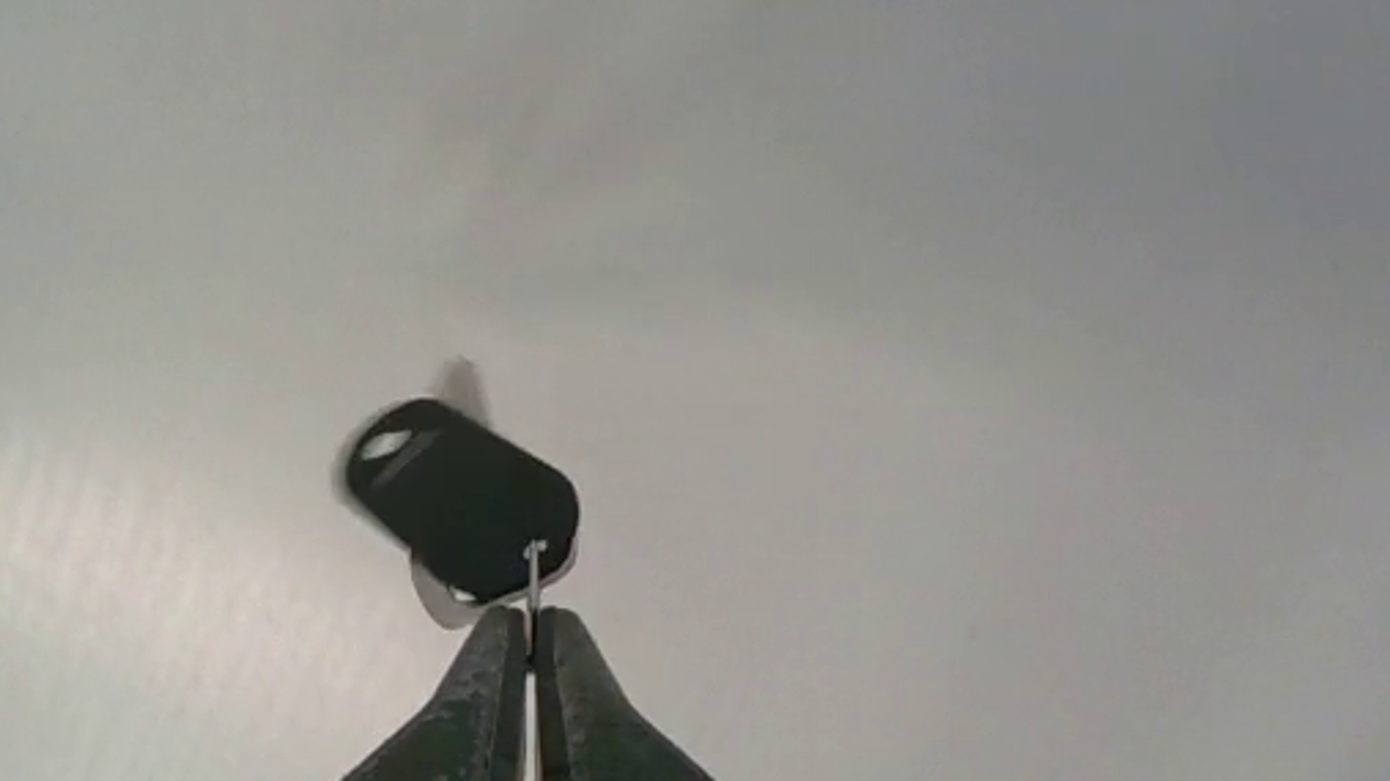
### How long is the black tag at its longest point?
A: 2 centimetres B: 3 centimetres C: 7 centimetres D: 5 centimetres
D

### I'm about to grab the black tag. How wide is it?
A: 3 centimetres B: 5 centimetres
A

